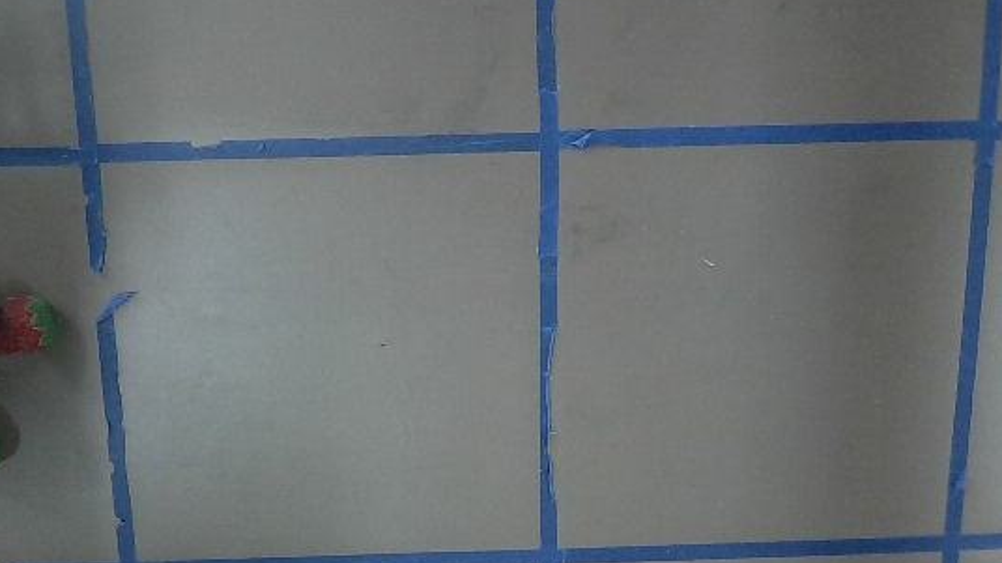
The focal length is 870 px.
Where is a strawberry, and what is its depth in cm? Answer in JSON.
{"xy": [25, 328], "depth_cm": 45.0}
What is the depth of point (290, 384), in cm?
48.7
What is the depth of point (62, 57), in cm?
44.9
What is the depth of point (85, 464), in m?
0.494
